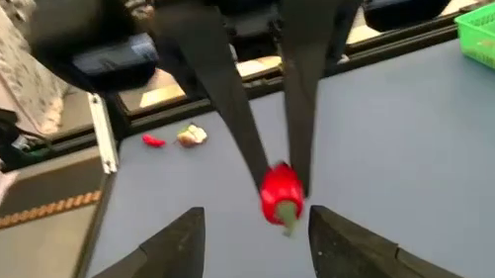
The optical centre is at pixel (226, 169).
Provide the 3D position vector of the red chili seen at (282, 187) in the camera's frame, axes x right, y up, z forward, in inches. (0.8, -0.3, 4.4)
